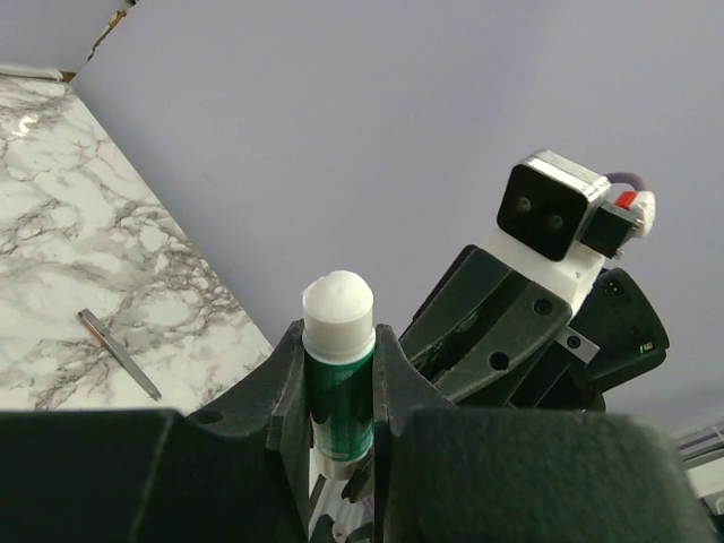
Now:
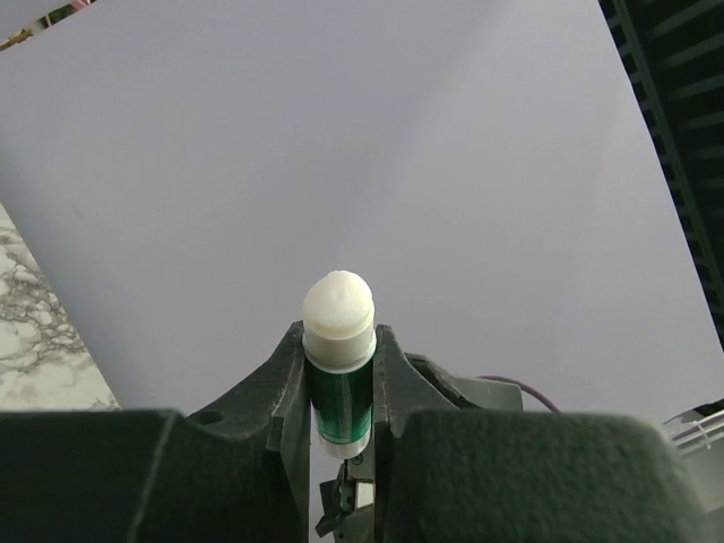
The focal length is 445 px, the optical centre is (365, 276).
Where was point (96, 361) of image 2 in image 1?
[251, 317]
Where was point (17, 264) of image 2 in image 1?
[169, 236]
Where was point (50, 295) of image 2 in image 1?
[201, 261]
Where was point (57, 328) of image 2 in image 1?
[214, 291]
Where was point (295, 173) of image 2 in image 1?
[418, 92]
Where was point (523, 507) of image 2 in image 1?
on the gripper
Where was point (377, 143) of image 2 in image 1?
[510, 34]
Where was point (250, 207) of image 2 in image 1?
[374, 140]
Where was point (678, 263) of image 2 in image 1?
out of view
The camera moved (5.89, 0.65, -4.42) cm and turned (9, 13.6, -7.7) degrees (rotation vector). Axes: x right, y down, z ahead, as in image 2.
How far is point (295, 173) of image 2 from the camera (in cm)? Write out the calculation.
Same point in image 1: (418, 92)
Lens distortion: small
With the camera's turn undone = (418, 92) rotated by (-9, -13.6, 7.7) degrees = (330, 172)
Shift in x = 330 − 295 = 35 px
Pixels from centre = 330 − 365 = -35 px
Depth = (focal length × move right − pixels from centre × move ahead) ÷ shift = (445 × 5.89 − (-35) × (-4.42)) ÷ 35 = (2621.05 − 154.7) ÷ 35 = 2466.35 ÷ 35 = 70.5 cm
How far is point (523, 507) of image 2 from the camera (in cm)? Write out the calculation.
Same point in image 1: it moves with the camera, so can't triangulate
Depth ≈ 3.0 cm
